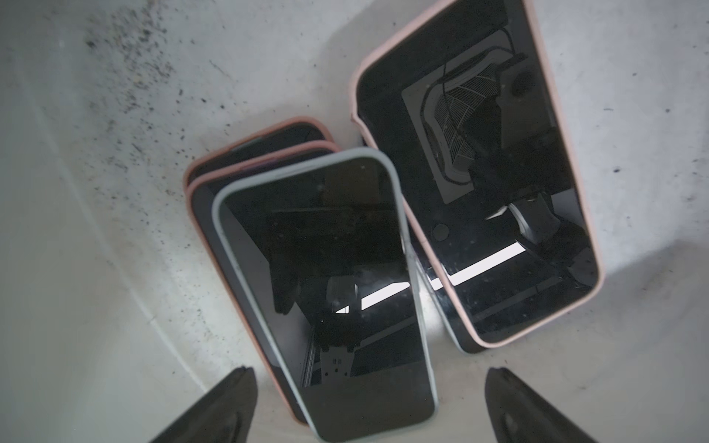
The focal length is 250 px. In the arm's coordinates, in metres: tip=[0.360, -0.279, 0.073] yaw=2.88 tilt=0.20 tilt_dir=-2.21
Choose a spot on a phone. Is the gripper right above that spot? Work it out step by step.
Phone: pixel (454, 97)
Spot straight below the gripper: (355, 296)
Gap right in the picture: about 0.042 m
Gap up in the picture: about 0.096 m
Picture right, in the arm's axes = (cos(yaw), sin(yaw)) = (cos(2.88), sin(2.88)) = (-0.966, 0.259)
Picture up, in the arm's axes = (-sin(yaw), cos(yaw)) = (-0.259, -0.966)
Move = gap right * picture right + gap up * picture up = 0.042 * (-0.966, 0.259) + 0.096 * (-0.259, -0.966) = (-0.065, -0.082) m
New position = tip + move = (0.360, -0.279) + (-0.065, -0.082) = (0.295, -0.361) m
Length of the move = sqrt((-0.065)^2 + (-0.082)^2) = 0.105 m
Lined up (within 0.02 m)? 0.105 >= 0.02, so no
